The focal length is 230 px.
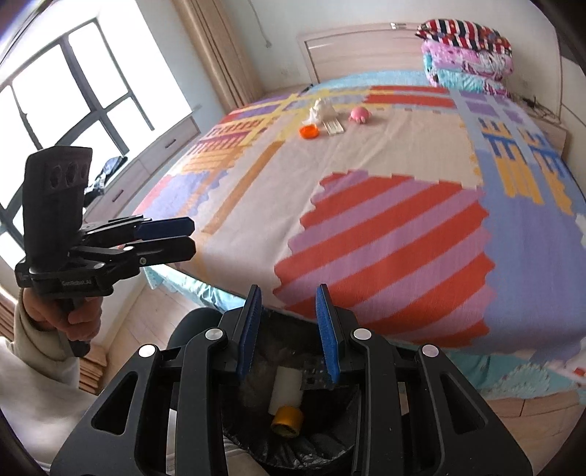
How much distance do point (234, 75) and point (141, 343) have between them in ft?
7.124

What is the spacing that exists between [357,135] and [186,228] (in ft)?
0.834

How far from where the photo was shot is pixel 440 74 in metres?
0.898

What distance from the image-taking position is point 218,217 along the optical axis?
0.896 feet

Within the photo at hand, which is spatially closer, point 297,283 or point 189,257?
point 189,257

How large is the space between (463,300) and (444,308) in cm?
1.6

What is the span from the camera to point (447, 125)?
24.4 centimetres

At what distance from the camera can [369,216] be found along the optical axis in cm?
19.7

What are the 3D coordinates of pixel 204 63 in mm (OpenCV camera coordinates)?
(-728, -1458, 1331)

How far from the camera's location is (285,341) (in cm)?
32.9

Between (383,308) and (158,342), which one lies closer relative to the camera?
(383,308)

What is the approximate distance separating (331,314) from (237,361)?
0.044 m

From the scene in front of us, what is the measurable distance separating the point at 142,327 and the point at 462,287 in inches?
61.91

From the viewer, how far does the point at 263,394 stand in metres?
0.324

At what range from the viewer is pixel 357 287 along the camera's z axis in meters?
0.160

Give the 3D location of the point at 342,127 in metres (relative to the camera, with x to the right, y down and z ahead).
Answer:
(0.078, -0.173, 0.314)

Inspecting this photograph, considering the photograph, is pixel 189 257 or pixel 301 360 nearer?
pixel 189 257

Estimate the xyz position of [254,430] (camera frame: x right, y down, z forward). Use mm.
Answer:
(-58, 289, 246)

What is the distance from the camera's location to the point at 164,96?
56.42 inches

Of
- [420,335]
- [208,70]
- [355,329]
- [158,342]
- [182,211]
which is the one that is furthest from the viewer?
[208,70]

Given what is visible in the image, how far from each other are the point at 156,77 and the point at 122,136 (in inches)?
26.20

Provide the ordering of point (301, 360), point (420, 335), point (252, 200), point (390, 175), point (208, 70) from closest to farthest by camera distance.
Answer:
point (420, 335), point (390, 175), point (252, 200), point (301, 360), point (208, 70)

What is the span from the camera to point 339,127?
1.027 ft
